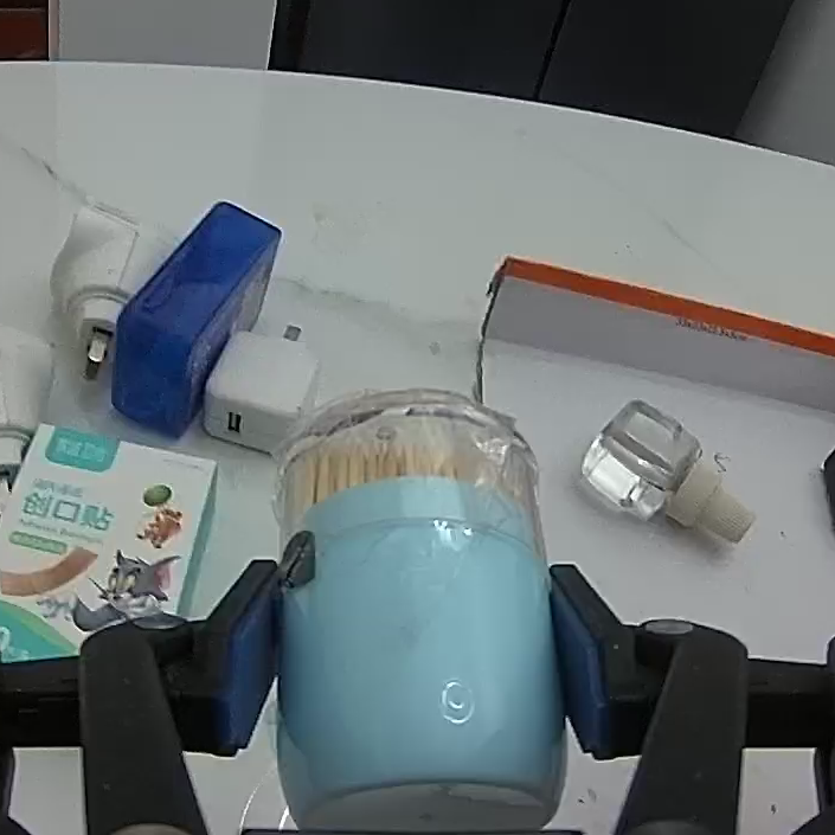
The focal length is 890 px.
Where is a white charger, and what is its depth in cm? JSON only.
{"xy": [264, 378], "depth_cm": 34.9}
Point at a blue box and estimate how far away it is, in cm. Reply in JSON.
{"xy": [205, 293], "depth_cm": 33.3}
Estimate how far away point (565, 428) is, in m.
0.400
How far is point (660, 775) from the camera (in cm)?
7.1
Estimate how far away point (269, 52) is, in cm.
130.6
